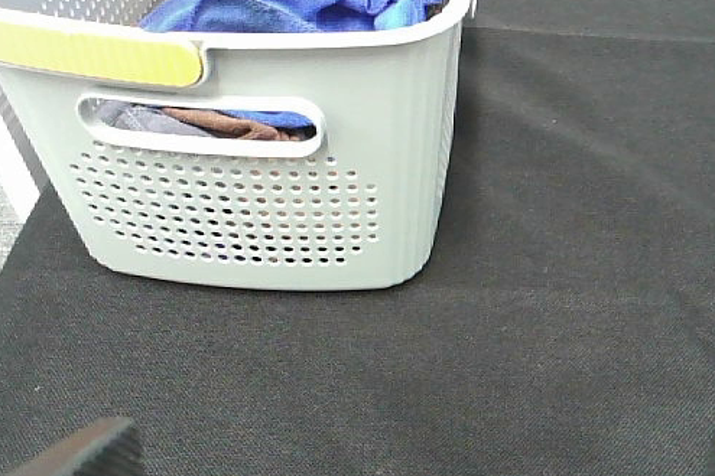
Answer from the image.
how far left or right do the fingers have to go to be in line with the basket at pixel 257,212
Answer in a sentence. That's 9.1 cm left.
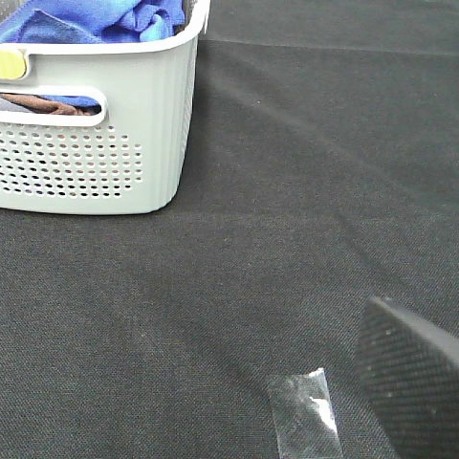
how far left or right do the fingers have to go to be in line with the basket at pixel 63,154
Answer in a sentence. That's 8.9 cm left.
